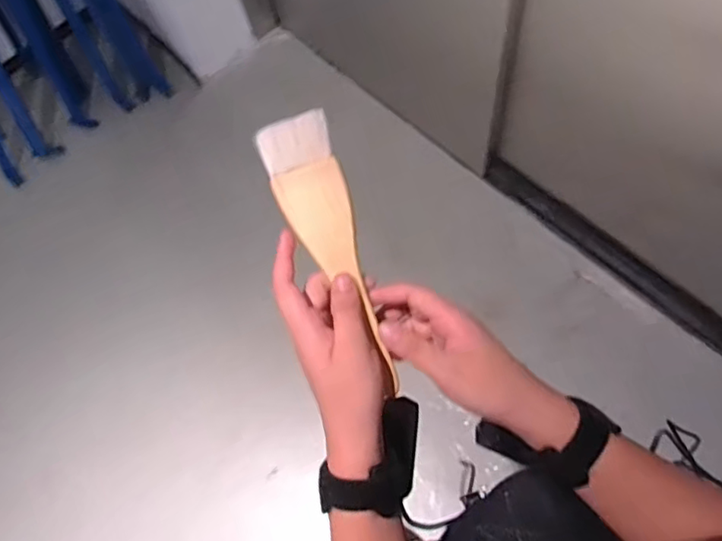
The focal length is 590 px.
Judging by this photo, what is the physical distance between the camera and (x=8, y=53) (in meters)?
2.10

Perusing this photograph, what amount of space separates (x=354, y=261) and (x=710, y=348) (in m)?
1.36

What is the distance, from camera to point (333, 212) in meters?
0.41

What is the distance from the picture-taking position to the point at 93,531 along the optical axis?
4.705 ft

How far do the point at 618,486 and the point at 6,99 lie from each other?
2.13 metres

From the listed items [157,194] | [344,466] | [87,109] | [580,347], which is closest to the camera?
[344,466]

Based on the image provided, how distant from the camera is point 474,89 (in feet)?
5.40

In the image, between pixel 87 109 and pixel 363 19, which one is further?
pixel 87 109

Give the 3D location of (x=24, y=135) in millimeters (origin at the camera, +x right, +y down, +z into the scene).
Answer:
(-1150, -461, 1969)

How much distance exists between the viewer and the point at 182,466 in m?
1.50

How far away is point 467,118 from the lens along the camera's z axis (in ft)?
5.55

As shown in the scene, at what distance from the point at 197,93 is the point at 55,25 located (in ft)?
1.66

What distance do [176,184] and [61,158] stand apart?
1.351 ft

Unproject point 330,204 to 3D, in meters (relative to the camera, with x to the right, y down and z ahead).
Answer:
(-0.021, -0.046, 0.407)

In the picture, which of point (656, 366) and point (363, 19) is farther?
point (363, 19)

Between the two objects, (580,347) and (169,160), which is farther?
(169,160)

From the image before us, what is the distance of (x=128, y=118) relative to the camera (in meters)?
2.10

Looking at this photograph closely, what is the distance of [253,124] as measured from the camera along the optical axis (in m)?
2.17

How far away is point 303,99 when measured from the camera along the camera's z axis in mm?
2130

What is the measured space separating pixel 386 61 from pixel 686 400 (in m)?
1.22

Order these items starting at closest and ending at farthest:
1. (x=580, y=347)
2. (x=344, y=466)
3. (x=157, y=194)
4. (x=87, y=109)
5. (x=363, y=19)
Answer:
1. (x=344, y=466)
2. (x=580, y=347)
3. (x=363, y=19)
4. (x=87, y=109)
5. (x=157, y=194)

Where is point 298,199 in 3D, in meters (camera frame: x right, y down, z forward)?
(-0.044, -0.049, 0.406)

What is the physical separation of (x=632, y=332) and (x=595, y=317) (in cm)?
9.8
